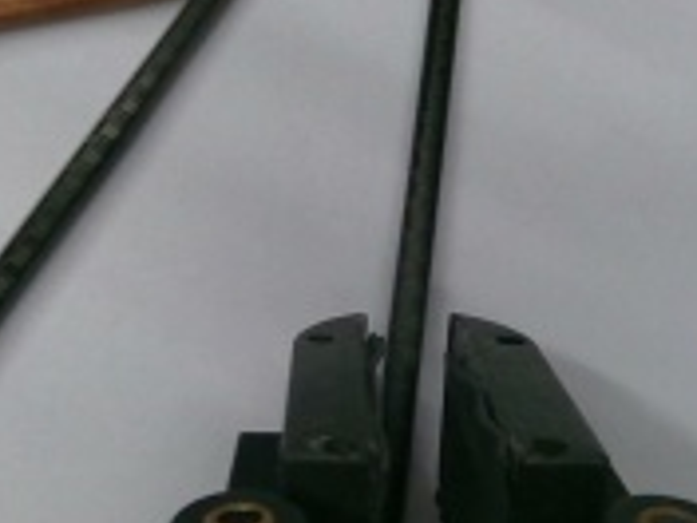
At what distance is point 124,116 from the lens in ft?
0.42

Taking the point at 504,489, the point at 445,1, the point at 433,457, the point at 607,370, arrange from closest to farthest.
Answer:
the point at 504,489
the point at 433,457
the point at 607,370
the point at 445,1

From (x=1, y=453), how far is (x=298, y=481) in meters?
0.06

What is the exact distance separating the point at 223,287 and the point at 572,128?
57mm

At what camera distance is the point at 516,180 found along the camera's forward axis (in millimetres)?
128

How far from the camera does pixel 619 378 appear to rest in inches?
4.64

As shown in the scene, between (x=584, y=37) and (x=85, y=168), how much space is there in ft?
0.26

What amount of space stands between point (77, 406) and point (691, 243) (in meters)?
0.09

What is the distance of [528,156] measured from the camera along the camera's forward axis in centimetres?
13.0

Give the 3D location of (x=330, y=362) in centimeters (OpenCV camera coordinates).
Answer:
(-0.2, 1.0, 8.7)

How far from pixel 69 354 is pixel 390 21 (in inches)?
2.77

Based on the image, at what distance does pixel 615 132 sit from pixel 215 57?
62 mm

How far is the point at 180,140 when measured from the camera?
0.13 metres

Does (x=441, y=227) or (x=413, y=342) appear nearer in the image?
(x=413, y=342)

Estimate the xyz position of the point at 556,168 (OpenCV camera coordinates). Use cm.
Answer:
(3.1, -1.4, 12.9)

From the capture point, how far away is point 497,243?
124 mm

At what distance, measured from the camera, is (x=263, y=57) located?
0.13 m

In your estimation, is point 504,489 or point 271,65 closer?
point 504,489

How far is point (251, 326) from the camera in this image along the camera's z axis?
0.388 feet

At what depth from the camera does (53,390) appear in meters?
0.11

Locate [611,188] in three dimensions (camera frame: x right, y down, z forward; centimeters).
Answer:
(3.8, -1.1, 12.8)

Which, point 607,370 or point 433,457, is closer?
point 433,457

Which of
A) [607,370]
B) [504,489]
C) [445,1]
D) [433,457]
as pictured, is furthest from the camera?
[445,1]
